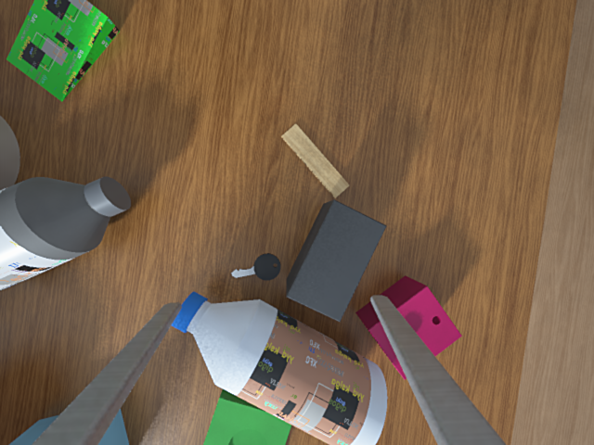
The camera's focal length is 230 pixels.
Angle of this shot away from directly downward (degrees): 3°
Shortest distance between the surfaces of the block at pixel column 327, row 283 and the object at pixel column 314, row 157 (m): 0.01 m
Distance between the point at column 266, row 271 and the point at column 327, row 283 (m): 0.07 m
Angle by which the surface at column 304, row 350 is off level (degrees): 52°
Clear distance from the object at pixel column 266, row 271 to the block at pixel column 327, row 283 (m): 0.01 m
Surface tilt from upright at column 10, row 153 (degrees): 13°
